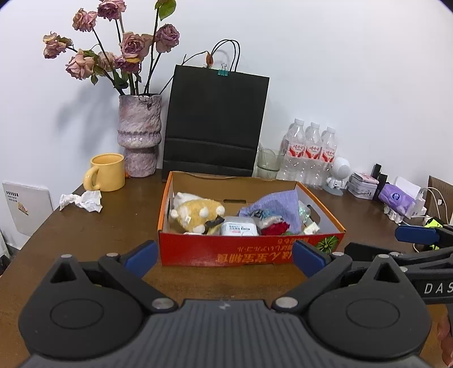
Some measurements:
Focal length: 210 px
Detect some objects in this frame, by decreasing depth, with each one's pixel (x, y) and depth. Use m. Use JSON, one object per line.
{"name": "white plastic container", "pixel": [360, 189], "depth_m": 0.699}
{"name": "clear drinking glass", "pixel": [269, 161], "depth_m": 0.675}
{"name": "plastic water bottle", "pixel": [327, 156], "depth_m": 0.656}
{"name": "plastic water bottle", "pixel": [313, 147], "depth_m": 0.644}
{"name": "plastic water bottle", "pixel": [293, 145], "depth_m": 0.636}
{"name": "purple tissue pack", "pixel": [391, 195], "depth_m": 0.578}
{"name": "black paper bag", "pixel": [214, 121], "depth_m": 0.539}
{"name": "stone flower vase", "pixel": [139, 129], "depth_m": 0.516}
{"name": "yellow mug", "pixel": [106, 173], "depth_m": 0.469}
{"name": "purple cloth", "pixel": [285, 204], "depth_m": 0.439}
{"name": "crumpled white tissue", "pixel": [90, 200], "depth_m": 0.415}
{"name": "white plastic container", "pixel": [232, 226], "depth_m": 0.366}
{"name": "yellow plush toy", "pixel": [192, 215], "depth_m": 0.347}
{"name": "red cardboard box", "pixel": [177, 248], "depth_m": 0.298}

